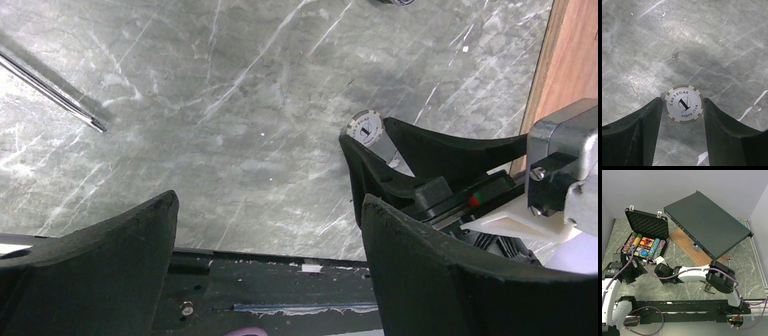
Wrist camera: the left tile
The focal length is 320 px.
Q: lateral offset of the thin metal rod at (39,83) from the end effector's fingertips. Use cm.
Answer:
13.1 cm to the left
how much further does the gripper need to advance to be level with the thin metal rod at (39,83)
Use cm.
Answer:
about 6.4 cm
